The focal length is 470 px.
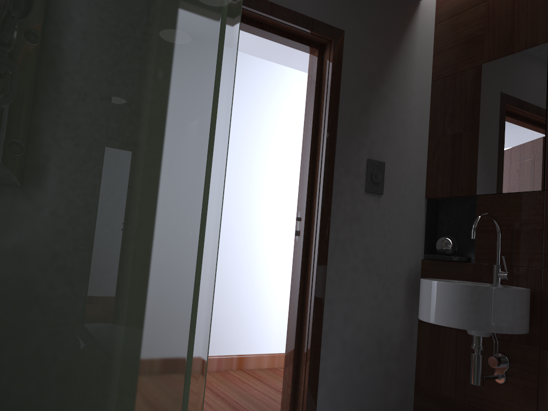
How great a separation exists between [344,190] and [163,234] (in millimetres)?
1342

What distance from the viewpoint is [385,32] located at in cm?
240

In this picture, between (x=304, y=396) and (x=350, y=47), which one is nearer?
(x=304, y=396)

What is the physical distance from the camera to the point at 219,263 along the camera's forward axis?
360cm

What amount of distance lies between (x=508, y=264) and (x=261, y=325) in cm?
216

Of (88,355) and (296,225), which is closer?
(88,355)

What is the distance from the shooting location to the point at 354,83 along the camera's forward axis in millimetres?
2282

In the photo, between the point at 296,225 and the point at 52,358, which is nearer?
the point at 52,358

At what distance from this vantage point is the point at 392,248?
2.37 m

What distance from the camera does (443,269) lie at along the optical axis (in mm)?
2337

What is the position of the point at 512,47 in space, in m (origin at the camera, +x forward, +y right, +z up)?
(2.16, 1.09, 0.72)

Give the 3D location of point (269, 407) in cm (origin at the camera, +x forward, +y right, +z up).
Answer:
(282, -3, -120)

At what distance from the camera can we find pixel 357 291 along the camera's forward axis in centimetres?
224

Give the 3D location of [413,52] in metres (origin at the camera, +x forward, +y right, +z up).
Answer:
(2.49, 0.73, 0.80)

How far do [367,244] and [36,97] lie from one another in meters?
1.70

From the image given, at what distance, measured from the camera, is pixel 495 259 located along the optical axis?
2.10 meters

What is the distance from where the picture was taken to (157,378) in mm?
998

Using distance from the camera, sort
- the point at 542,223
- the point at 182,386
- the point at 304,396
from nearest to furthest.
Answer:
the point at 182,386, the point at 542,223, the point at 304,396

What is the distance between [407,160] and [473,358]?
1.00 meters

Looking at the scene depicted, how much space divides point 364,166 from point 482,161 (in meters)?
0.54

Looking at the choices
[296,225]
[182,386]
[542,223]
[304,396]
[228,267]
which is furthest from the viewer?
[228,267]

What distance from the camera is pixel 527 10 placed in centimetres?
212

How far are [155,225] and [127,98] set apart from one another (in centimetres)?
27
